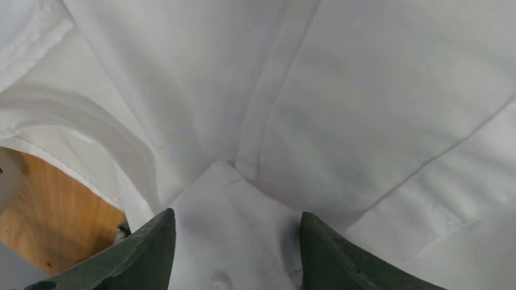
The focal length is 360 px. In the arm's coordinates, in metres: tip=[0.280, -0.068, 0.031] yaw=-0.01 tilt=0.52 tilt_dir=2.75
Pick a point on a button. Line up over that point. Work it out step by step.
Button: pixel (220, 285)
Where the gripper would land: (237, 218)
Gap right in the image ~ 0.005 m (measured parallel to the ground, though from here the point appears left of the landing spot)
Gap up in the image ~ -0.013 m
Image right, in the arm's axes = (cos(yaw), sin(yaw)) = (cos(-0.01), sin(-0.01)) = (1.000, -0.010)
Image up, in the arm's axes = (-sin(yaw), cos(yaw)) = (0.010, 1.000)
Move = gap right * image right + gap up * image up = 0.005 * (1.000, -0.010) + (-0.013) * (0.010, 1.000) = (0.005, -0.013) m
Target = tip + move = (0.280, -0.068) + (0.005, -0.013) = (0.285, -0.081) m
Distance to move = sqrt(0.005**2 + (-0.013)**2) = 0.014 m
Lined up before the move (within 0.02 m)? 0.014 < 0.02, so yes
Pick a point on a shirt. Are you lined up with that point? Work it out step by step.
Shirt: pixel (245, 99)
Where the gripper would land: (237, 218)
Gap right in the image ~ -0.007 m (measured parallel to the ground, though from here the point appears right of the landing spot)
Gap up in the image ~ 0.044 m
Image right, in the arm's axes = (cos(yaw), sin(yaw)) = (cos(-0.01), sin(-0.01)) = (1.000, -0.010)
Image up, in the arm's axes = (-sin(yaw), cos(yaw)) = (0.010, 1.000)
Move = gap right * image right + gap up * image up = -0.007 * (1.000, -0.010) + 0.044 * (0.010, 1.000) = (-0.007, 0.044) m
Target = tip + move = (0.280, -0.068) + (-0.007, 0.044) = (0.273, -0.024) m
Distance to move = sqrt((-0.007)**2 + 0.044**2) = 0.045 m
Lined up (within 0.02 m)? 0.045 >= 0.02, so no
